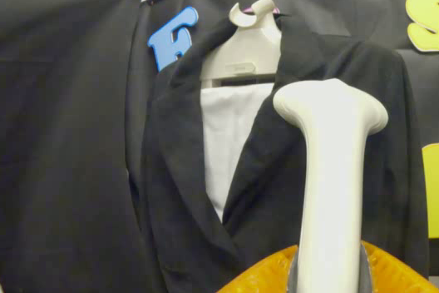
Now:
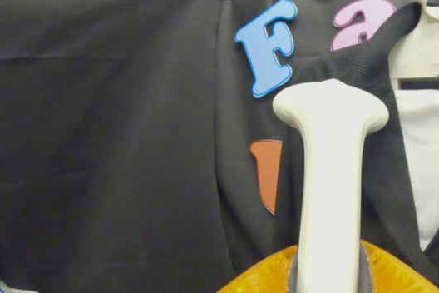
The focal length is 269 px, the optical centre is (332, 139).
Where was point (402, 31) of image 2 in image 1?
[221, 37]
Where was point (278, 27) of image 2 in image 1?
[182, 32]
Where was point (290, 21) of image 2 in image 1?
[191, 27]
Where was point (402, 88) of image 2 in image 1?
[213, 86]
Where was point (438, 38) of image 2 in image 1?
[243, 42]
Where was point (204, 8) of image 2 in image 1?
[125, 15]
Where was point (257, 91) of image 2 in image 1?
hidden
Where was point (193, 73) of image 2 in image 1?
[110, 76]
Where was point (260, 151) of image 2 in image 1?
hidden
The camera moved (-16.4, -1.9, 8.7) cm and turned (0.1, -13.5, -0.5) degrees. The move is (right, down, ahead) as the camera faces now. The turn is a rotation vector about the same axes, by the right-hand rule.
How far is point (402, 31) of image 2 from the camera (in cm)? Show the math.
Match in image 1: (221, 37)
Lens distortion: too large to triangulate
Depth by eye: about 28.7 cm
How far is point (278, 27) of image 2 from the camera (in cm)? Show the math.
Match in image 1: (182, 32)
Lens distortion: too large to triangulate
Depth by eye: about 80.1 cm
